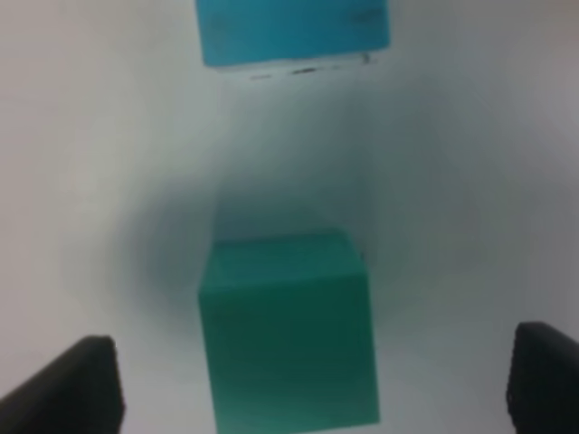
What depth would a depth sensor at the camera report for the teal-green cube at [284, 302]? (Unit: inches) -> 4.7 inches.
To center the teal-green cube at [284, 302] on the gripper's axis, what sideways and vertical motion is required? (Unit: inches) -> 0.2 inches to the left and 0.4 inches up.
